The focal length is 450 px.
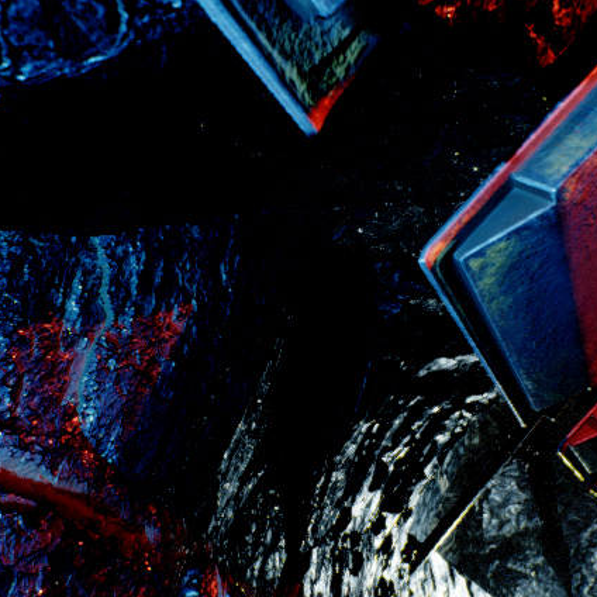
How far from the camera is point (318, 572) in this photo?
10.7 feet

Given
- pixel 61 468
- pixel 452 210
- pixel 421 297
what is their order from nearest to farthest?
1. pixel 61 468
2. pixel 452 210
3. pixel 421 297

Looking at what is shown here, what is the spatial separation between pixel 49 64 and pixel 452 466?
41.8 ft

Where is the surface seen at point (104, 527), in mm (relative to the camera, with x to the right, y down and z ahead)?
(-652, 778, 1511)

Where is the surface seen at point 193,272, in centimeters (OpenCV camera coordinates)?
(-41, -10, 182)

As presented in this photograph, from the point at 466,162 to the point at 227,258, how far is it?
1135 mm

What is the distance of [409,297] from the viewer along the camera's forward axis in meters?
3.21

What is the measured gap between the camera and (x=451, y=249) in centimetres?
137

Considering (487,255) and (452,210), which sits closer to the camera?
(487,255)

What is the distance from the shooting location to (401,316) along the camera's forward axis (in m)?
3.29

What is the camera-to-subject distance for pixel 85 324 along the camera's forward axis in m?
1.61

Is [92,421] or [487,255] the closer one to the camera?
[487,255]

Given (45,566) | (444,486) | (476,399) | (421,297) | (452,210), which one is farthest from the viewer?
(444,486)

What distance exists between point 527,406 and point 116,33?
8.22 feet

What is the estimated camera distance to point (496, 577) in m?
12.6

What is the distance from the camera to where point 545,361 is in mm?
1997

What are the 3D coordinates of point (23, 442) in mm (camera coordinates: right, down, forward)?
(-871, 464, 1451)

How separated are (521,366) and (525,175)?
1011 mm

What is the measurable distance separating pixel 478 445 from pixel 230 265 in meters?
14.5

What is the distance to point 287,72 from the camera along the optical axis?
635mm

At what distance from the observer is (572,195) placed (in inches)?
50.9

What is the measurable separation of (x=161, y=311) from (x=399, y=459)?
122 inches

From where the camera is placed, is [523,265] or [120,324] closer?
[523,265]
